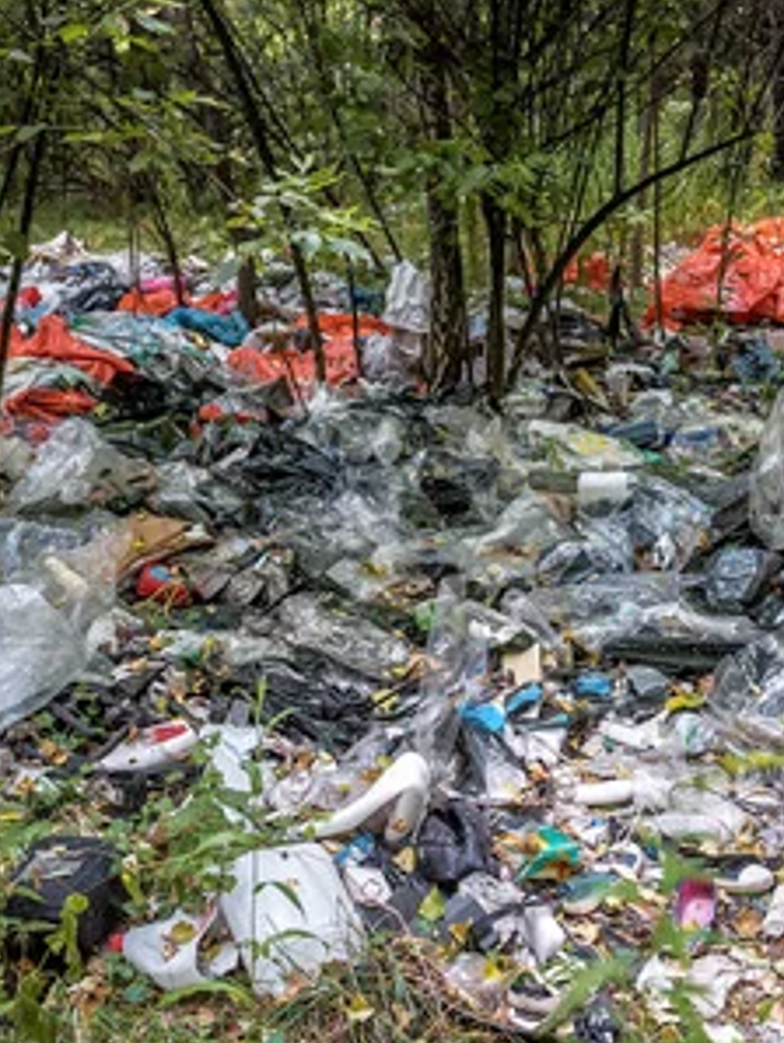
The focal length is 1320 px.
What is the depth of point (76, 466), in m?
3.72
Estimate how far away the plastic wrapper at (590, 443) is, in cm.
404.7
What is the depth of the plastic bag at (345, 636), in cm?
302.1
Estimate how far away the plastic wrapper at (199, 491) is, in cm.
369.5
